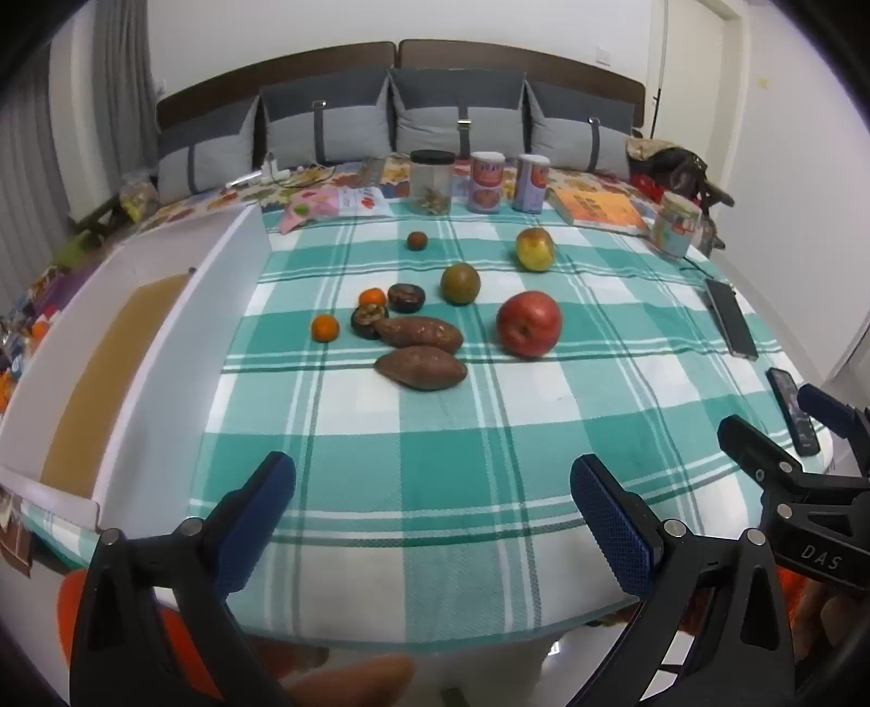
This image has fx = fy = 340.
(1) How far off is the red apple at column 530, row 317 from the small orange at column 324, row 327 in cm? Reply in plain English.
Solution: About 21.3 cm, straight-line.
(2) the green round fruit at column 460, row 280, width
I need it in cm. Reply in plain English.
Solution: The green round fruit at column 460, row 280: about 4.7 cm.
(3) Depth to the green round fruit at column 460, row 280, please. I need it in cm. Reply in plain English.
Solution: I'd estimate 38.3 cm.
